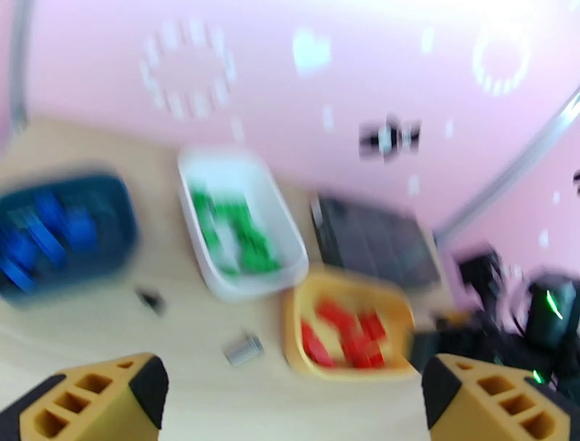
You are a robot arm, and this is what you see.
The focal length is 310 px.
If I wanted my jaws lined up with the dark teal container @ 109,217, how far would I slide sideways?
(A) 27.8 cm left
(B) 27.8 cm right
Answer: (A) 27.8 cm left
Along the tool's pointing axis, how far past the tip is the dark teal container @ 109,217?
(A) 19.5 cm
(B) 30.6 cm
Answer: (B) 30.6 cm
